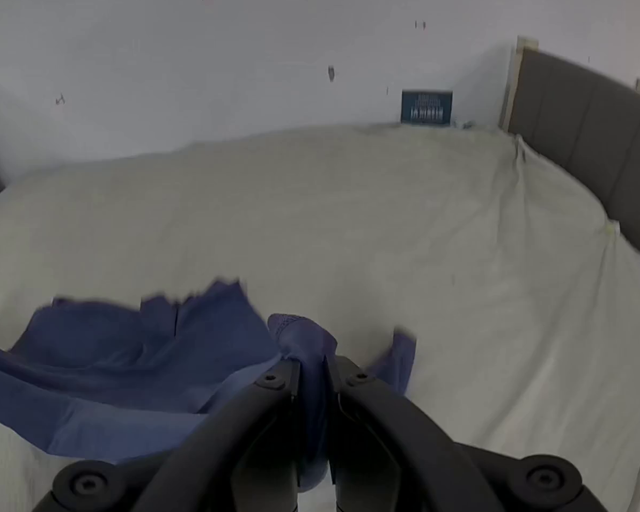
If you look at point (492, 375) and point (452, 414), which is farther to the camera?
point (492, 375)

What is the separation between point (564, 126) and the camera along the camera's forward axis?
0.546 metres

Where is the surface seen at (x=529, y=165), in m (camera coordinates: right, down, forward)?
(0.510, -0.207, 0.605)

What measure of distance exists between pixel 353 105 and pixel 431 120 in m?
0.270

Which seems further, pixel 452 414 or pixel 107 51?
pixel 107 51

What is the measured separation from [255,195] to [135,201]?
0.310 meters

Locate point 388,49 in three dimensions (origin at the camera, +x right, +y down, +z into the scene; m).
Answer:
(0.205, -0.604, 0.747)

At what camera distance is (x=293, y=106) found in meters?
0.860

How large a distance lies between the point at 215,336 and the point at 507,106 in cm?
103.7

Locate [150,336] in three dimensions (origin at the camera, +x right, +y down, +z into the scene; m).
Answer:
(-0.214, 0.106, 0.343)

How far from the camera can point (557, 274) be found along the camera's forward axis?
39.3cm

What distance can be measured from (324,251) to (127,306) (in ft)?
1.046

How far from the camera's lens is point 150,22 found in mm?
626

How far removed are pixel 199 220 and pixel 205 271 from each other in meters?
0.144

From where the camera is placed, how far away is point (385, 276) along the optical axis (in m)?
0.432

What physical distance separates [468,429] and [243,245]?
41.6cm

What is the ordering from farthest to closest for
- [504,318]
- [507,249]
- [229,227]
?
[229,227] > [507,249] > [504,318]

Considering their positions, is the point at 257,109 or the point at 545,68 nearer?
the point at 545,68

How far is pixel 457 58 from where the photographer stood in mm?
757

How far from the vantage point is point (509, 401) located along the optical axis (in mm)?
284

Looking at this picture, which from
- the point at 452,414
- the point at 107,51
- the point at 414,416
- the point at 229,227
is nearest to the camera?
the point at 414,416

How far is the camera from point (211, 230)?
53.1cm

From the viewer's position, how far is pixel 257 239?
506mm
